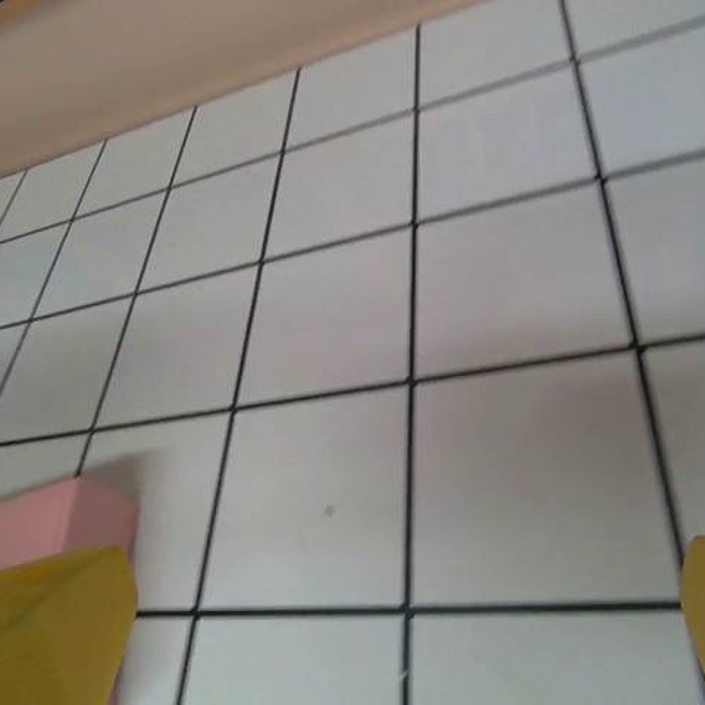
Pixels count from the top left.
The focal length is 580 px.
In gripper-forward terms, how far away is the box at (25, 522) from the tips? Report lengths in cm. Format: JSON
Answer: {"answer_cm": 13.6}
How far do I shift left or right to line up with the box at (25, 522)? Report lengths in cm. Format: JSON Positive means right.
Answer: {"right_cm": -17.2}
